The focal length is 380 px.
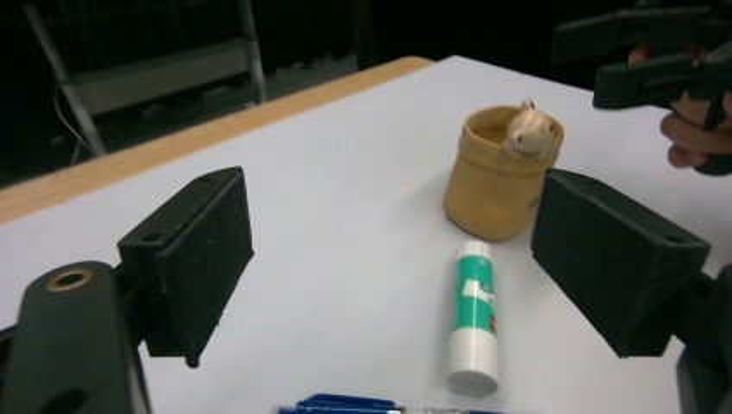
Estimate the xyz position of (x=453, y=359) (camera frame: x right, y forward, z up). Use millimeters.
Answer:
(46, 193, -80)

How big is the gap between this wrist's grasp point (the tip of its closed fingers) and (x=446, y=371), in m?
0.13

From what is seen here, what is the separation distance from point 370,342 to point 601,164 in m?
0.31

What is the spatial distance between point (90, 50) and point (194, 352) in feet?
6.66

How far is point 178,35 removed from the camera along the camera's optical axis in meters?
1.82

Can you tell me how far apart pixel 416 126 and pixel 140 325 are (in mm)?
407

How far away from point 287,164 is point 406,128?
0.15 meters

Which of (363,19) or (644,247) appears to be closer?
(644,247)

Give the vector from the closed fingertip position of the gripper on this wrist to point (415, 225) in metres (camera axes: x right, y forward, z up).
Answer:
(0.031, 0.193, -0.009)

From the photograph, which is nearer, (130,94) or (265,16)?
(130,94)

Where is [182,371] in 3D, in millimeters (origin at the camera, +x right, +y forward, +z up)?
(-101, 205, -91)

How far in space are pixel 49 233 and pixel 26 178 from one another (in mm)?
1617

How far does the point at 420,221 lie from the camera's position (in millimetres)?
309

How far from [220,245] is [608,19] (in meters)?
0.29

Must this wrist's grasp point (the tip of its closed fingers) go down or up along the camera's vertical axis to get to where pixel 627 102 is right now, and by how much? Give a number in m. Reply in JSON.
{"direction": "up", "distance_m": 0.062}

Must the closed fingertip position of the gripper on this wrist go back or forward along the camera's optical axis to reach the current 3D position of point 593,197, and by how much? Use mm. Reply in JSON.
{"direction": "back", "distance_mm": 29}

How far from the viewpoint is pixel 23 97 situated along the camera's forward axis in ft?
4.35

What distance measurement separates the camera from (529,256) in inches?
10.92

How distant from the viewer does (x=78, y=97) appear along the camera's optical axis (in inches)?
53.68

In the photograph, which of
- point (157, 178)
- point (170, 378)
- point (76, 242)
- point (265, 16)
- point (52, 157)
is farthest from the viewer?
point (265, 16)

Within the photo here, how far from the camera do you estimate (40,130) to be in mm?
1408

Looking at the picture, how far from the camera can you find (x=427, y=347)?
0.22 metres

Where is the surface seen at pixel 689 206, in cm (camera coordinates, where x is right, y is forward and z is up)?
(28.7, 32.7, 0.0)

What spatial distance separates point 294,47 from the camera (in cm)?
246.3

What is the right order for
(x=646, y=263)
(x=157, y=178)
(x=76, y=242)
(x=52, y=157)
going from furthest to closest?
(x=52, y=157) > (x=157, y=178) > (x=76, y=242) > (x=646, y=263)

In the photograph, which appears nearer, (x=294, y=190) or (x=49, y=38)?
(x=294, y=190)

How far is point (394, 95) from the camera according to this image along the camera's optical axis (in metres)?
0.51
